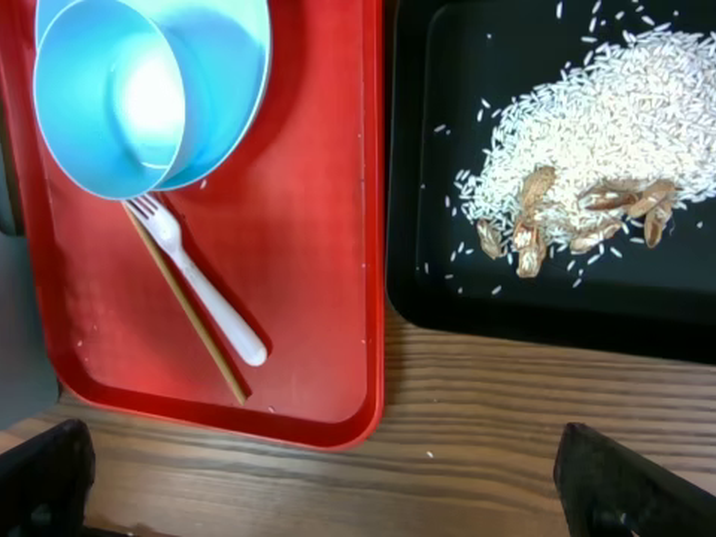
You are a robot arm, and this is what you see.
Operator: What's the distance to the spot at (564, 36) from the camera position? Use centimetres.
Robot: about 25.6 cm
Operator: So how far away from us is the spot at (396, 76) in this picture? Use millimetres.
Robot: about 260 mm
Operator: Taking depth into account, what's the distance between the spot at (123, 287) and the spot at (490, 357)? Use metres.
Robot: about 0.286 m
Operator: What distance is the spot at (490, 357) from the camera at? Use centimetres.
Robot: about 31.1 cm
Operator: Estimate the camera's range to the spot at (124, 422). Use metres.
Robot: about 0.418 m
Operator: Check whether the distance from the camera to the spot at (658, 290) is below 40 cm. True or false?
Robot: true
